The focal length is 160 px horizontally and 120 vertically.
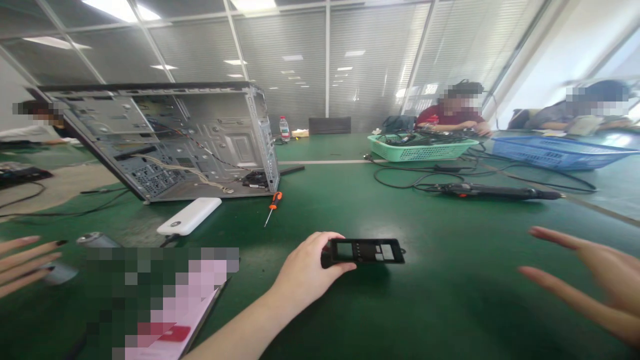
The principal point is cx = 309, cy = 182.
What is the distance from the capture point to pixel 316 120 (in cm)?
176.1

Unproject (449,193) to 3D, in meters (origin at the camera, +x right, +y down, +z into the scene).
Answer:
(0.393, 0.040, 0.447)

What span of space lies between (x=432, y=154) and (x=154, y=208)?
1.058 metres

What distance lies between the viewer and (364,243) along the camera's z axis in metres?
0.280

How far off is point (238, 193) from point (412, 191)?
54.4cm

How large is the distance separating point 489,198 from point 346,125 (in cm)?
162.1

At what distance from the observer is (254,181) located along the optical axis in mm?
511

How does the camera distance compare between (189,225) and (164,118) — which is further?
(164,118)

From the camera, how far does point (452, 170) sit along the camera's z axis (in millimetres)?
604

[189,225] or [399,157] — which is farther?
[399,157]

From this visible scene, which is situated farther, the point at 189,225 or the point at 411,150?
the point at 411,150

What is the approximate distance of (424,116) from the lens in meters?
1.479

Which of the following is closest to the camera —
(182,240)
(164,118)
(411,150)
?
(182,240)

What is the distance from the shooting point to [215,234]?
354mm

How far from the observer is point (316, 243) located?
0.238 meters

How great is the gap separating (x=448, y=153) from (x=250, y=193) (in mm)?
855

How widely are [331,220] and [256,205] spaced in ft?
0.719

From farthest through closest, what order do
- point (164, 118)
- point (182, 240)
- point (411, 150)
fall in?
point (411, 150)
point (164, 118)
point (182, 240)

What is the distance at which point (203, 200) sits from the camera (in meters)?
0.455

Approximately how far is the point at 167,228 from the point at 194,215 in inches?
2.30

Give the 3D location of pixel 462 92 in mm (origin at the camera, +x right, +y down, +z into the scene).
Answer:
(1283, -1012, 1336)

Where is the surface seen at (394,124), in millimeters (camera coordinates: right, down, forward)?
(630, -576, 1185)

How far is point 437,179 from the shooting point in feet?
1.789
